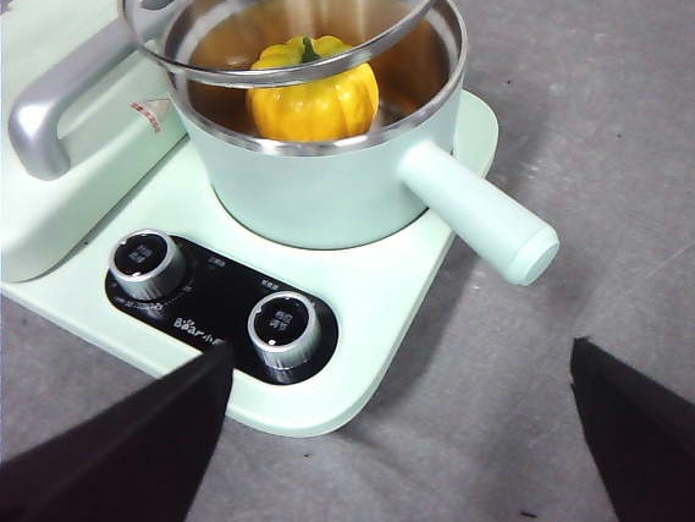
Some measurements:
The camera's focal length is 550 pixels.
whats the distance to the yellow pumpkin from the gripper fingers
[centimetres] About 22.5 centimetres
